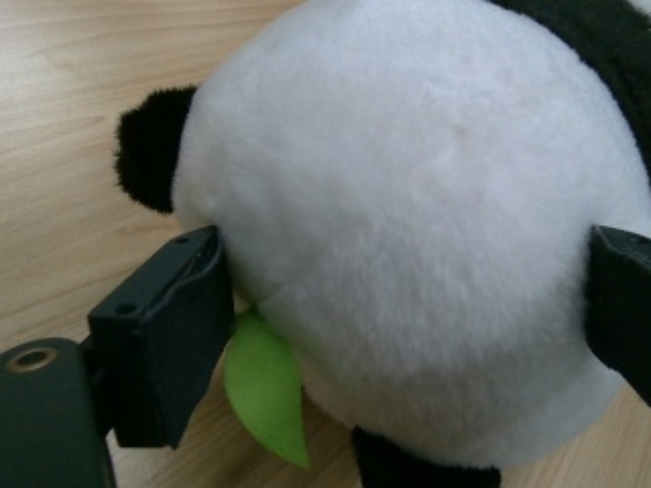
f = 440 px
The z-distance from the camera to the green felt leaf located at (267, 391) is 3.5 inches.
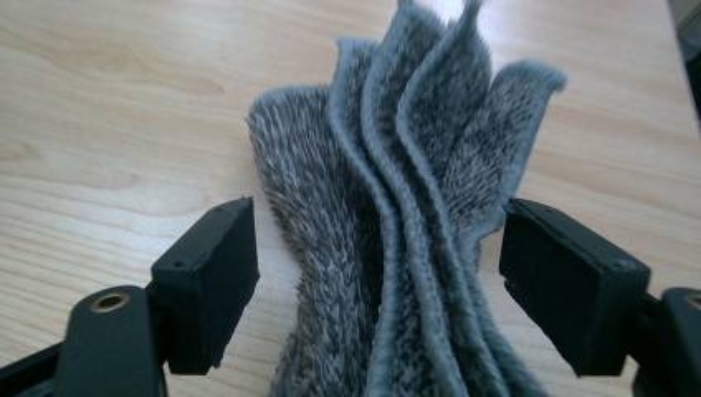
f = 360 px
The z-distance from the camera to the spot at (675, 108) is 7.3 inches.
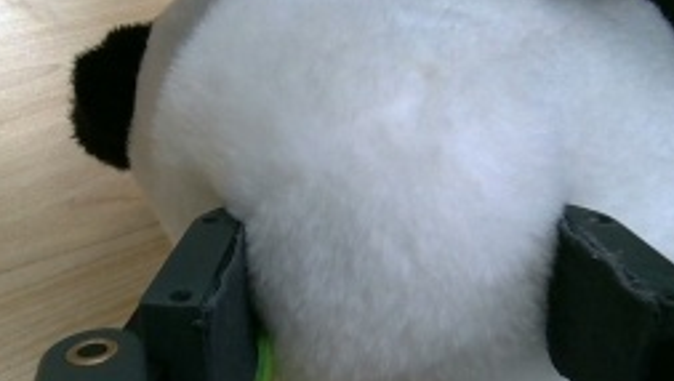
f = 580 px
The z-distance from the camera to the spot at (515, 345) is 3.3 inches.
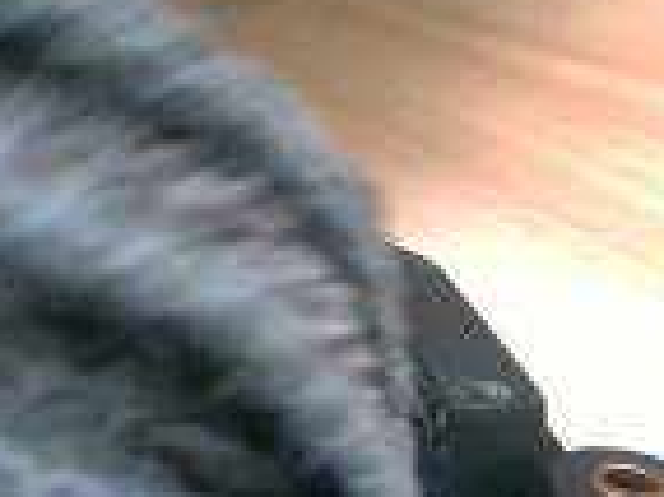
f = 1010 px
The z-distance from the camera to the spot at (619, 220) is 6.1 inches.
